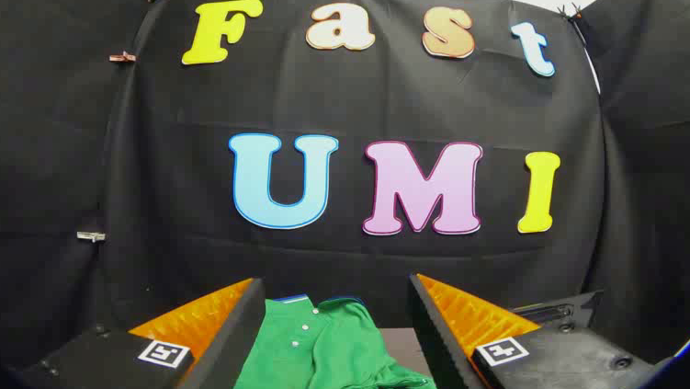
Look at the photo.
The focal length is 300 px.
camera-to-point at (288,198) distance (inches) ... 35.2
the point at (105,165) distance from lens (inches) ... 31.2
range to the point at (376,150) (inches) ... 35.4
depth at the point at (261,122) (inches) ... 34.7
